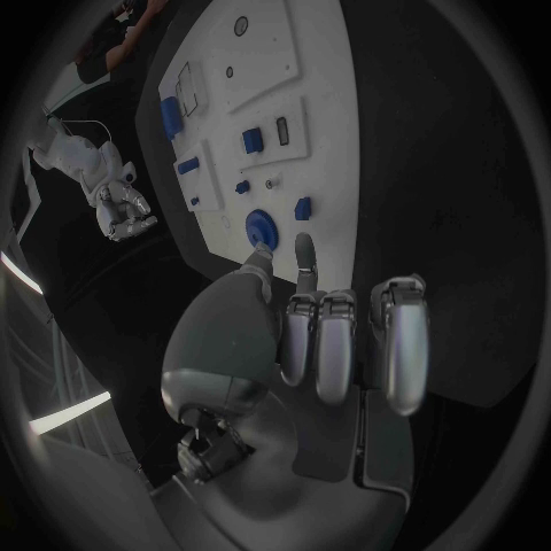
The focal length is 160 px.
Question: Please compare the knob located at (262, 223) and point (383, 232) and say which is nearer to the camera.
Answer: Point (383, 232).

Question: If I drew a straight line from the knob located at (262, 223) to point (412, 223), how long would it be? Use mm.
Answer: 192 millimeters.

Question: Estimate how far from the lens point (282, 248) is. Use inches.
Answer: 9.4 inches.

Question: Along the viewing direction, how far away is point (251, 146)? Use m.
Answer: 0.149 meters.

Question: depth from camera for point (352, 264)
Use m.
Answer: 0.182 meters.

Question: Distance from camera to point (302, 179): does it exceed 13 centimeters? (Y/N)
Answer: Y.

